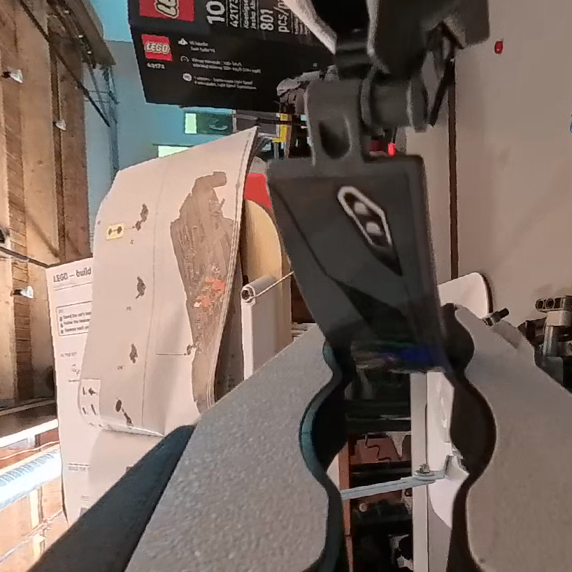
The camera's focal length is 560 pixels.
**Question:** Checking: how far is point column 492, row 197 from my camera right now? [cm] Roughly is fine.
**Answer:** Roughly 41 centimeters.

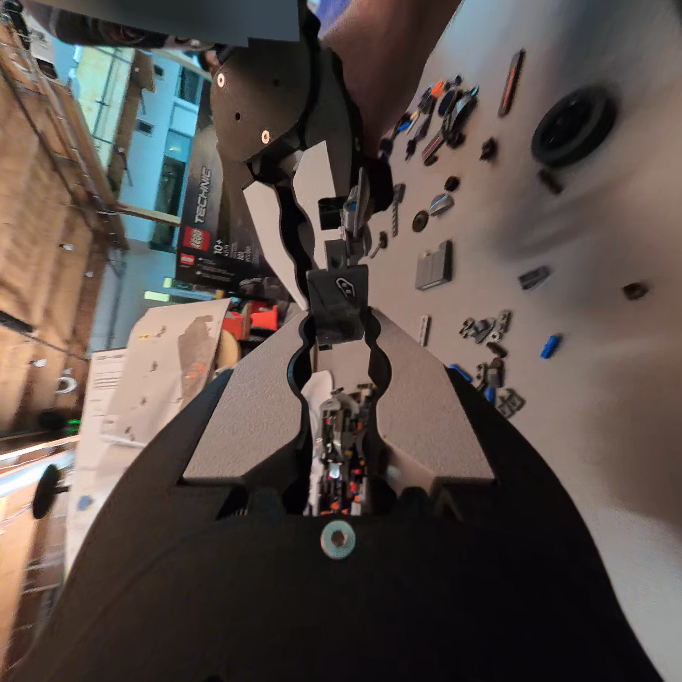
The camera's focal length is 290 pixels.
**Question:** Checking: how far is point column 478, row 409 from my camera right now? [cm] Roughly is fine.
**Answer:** Roughly 8 centimeters.

